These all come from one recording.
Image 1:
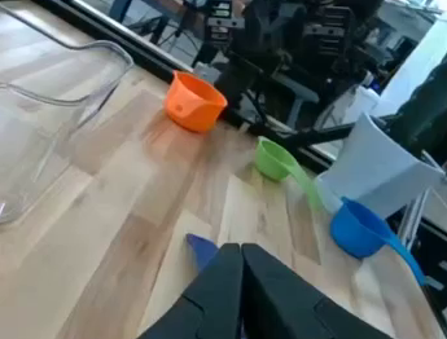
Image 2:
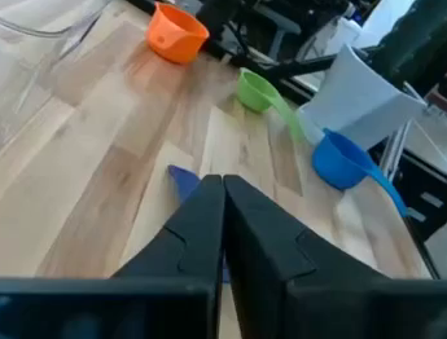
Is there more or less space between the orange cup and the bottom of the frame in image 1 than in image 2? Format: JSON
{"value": "less"}
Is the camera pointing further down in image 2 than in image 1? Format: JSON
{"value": "yes"}
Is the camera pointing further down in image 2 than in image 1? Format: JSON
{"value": "yes"}
